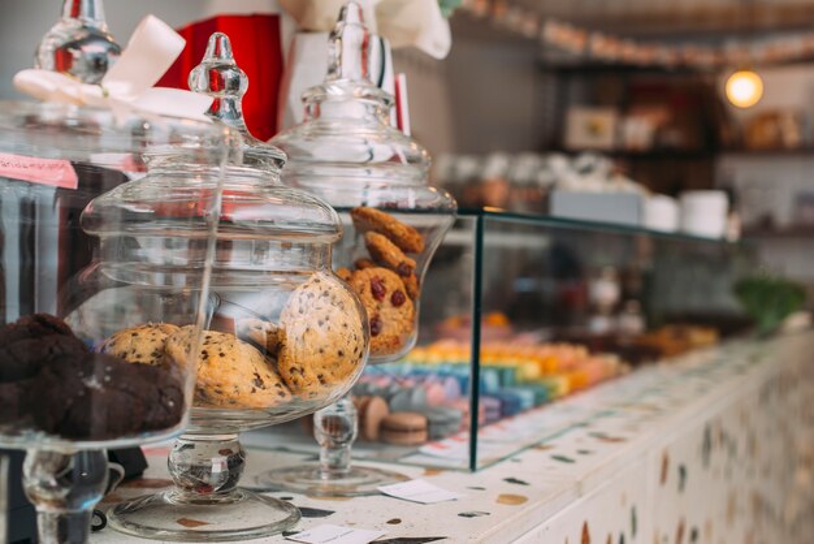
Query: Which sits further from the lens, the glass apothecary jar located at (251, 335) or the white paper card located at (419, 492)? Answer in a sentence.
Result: Of the white paper card located at (419, 492) and the glass apothecary jar located at (251, 335), the one with the larger depth is the white paper card.
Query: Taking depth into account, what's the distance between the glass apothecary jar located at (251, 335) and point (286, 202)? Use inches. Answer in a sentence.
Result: Between the glass apothecary jar located at (251, 335) and point (286, 202), the distance is 4.2 inches.
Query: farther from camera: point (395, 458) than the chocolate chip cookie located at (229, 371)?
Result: Yes.
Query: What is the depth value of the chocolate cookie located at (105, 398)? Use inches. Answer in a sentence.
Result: The range from the camera to the chocolate cookie located at (105, 398) is 40.2 inches.
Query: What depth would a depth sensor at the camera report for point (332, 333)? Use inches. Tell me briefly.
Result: From the lens, point (332, 333) is about 47.5 inches away.
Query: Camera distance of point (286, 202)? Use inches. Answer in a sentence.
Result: The distance between the camera and point (286, 202) comes out to 48.1 inches.
